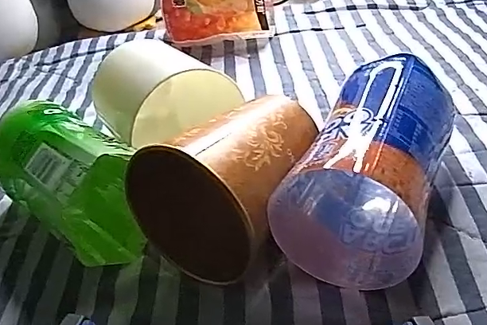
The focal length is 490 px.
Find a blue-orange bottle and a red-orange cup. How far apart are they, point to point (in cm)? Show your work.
Blue-orange bottle: at (364, 174), depth ≈ 18.1 cm
Red-orange cup: at (243, 158), depth ≈ 20.9 cm
Gap across the image ≈ 4.6 cm
Depth gap = 20.9 - 18.1 = 2.8 cm
Distance = √(gap across the image² + depth gap²) = √(4.6² + 2.8²) = 5.4 cm
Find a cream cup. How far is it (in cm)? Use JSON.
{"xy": [165, 99], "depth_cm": 25.7}
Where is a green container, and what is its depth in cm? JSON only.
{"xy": [65, 178], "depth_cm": 22.2}
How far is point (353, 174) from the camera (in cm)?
18.3
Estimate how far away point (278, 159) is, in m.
0.222
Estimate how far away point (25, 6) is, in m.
0.540
